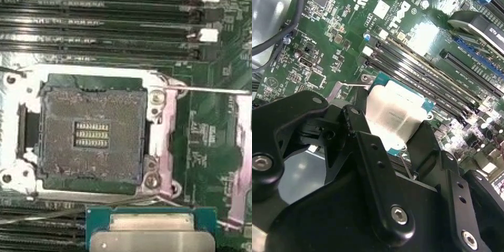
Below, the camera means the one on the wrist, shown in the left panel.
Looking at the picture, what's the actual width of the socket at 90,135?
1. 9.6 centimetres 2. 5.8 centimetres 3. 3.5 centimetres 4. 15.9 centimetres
2
